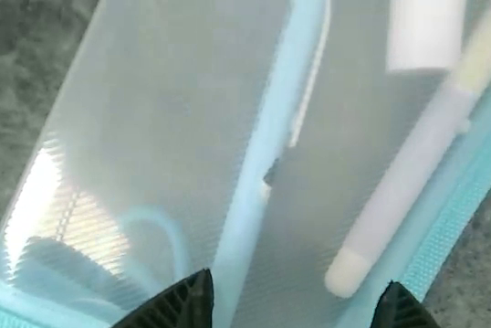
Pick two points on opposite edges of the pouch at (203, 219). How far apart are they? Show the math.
Actual size ≈ 15.7 cm
Endpoints: (3, 219), (468, 219)
Apparent size = 468 − 3 = 465 px
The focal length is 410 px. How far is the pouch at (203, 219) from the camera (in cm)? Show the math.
Depth = focal length × actual size / apparent size = 410 × 15.7 / 465 = 13.8 cm
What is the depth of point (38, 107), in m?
0.13
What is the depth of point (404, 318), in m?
0.11
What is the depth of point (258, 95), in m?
0.13
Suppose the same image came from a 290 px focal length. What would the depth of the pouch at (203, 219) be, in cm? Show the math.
Depth = focal length × actual size / apparent size = 290 × 15.7 / 465 = 9.8 cm
